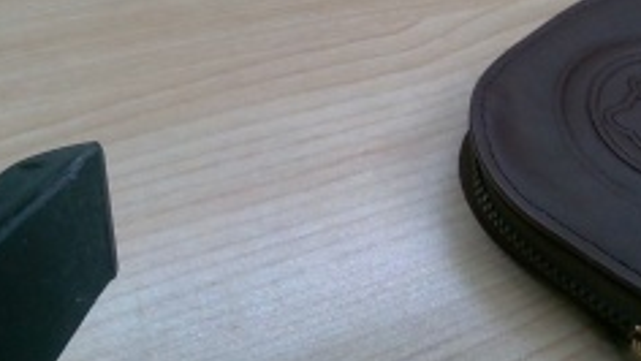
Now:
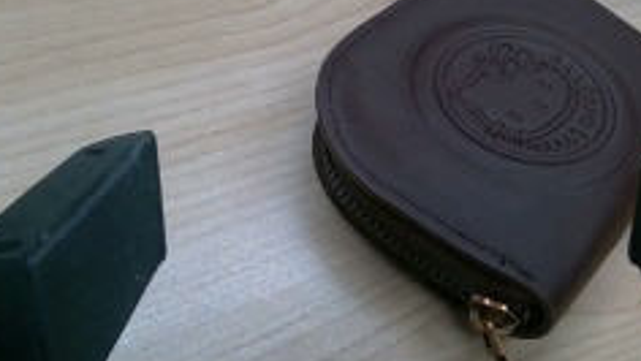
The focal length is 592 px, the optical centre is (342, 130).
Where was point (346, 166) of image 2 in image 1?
[501, 190]
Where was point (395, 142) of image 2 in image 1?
[550, 167]
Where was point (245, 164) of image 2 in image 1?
[395, 183]
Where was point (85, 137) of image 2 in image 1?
[247, 155]
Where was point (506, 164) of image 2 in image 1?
out of view
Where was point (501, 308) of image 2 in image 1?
out of view
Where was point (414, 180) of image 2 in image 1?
[571, 206]
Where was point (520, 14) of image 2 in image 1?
out of view
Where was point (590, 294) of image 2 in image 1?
out of view
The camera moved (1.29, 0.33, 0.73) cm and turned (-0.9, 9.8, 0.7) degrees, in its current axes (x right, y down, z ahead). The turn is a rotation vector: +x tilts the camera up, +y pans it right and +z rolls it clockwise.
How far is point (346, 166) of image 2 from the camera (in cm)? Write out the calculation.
In image 1: (501, 190)
Lens distortion: small
With the camera's turn undone = (501, 190) rotated by (0.9, -9.8, -0.7) degrees = (397, 178)
Disparity in x = 397 - 346 = 51 px
Pixels from centre = 397 - 342 = 55 px
Depth = (focal length · move right - pixels from centre · move ahead) / disparity = (592 · 1.29 - 55 · 0.73) / 51 = (763.68 - 40.15) / 51 = 723.53 / 51 = 14.2 cm
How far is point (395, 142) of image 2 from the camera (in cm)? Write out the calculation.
In image 1: (550, 167)
Lens distortion: small
With the camera's turn undone = (550, 167) rotated by (0.9, -9.8, -0.7) degrees = (442, 154)
Disparity in x = 442 - 395 = 47 px
Pixels from centre = 442 - 342 = 100 px
Depth = (focal length · move right - pixels from centre · move ahead) / disparity = (592 · 1.29 - 100 · 0.73) / 47 = (763.68 - 73) / 47 = 690.68 / 47 = 14.7 cm
